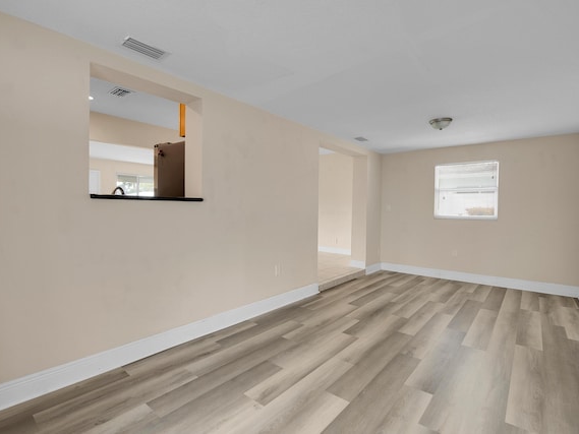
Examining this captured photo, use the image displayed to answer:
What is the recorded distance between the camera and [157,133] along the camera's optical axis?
4495 millimetres

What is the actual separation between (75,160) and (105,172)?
7.83m

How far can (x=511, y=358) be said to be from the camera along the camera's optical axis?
2.60 m

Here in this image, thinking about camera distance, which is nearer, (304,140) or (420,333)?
(420,333)

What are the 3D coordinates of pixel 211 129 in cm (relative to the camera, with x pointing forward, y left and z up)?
(298, 80, 89)

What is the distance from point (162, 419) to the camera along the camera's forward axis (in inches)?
70.2

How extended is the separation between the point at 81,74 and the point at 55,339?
6.26 feet

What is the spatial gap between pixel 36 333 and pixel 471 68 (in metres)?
3.84

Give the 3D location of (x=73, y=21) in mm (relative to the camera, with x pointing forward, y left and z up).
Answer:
(1910, 1410, 1276)

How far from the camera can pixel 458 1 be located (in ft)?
5.51

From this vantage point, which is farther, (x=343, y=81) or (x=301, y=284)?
(x=301, y=284)

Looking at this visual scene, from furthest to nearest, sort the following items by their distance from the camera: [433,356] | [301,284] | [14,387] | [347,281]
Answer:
[347,281], [301,284], [433,356], [14,387]

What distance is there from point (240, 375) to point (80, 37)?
9.01 feet

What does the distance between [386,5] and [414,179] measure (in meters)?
4.66

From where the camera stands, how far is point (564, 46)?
2.10 metres

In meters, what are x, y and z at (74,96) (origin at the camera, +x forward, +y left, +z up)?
(2.11, 1.55, 0.87)

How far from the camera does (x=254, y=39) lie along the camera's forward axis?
2.09 m

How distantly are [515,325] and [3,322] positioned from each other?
15.2 feet

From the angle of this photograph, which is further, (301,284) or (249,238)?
(301,284)

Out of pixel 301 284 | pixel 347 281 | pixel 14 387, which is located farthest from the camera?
pixel 347 281

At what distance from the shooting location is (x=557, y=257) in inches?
181

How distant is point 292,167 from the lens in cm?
400

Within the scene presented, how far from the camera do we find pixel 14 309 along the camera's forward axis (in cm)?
189
